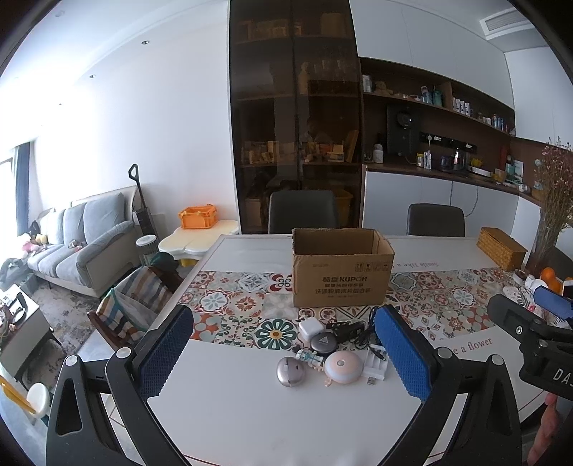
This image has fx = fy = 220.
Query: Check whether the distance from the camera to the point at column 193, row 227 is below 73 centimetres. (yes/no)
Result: no
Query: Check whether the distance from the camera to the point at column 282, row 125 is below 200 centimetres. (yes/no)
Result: yes
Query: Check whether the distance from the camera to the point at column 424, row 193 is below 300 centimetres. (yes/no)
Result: yes
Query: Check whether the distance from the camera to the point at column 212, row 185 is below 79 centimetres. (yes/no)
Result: no
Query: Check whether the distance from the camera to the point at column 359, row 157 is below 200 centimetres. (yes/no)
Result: yes
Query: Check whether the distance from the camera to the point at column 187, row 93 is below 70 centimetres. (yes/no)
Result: no
